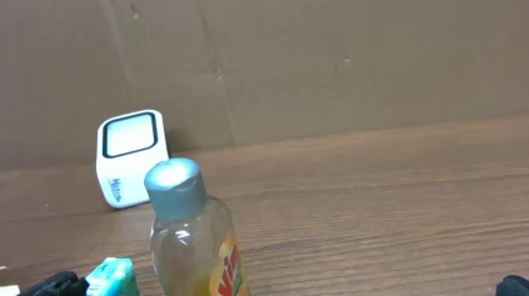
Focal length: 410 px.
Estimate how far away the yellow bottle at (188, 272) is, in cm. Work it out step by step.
Real size: about 4.7 cm
Endpoints: (161, 281), (239, 258)
Apparent size = sqrt((239 - 161)^2 + (281 - 258)^2) = 81 px
Depth = focal length * real size / apparent size = 410 * 4.7 / 81 = 23.8 cm
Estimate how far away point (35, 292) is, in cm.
7.9
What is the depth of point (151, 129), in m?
0.559
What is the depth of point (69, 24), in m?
0.600
